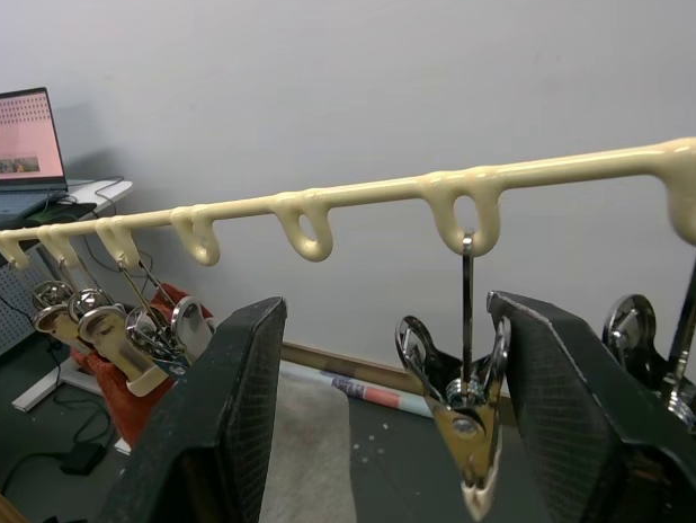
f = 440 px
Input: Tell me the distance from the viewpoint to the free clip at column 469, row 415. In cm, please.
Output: Somewhere near 10 centimetres.
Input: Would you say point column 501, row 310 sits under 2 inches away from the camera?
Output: No.
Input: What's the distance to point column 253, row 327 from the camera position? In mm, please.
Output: Somewhere near 81 millimetres.
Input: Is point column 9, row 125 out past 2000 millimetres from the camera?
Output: No.
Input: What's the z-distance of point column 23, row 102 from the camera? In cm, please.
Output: Around 100 centimetres.
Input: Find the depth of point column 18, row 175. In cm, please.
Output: 105 centimetres from the camera.
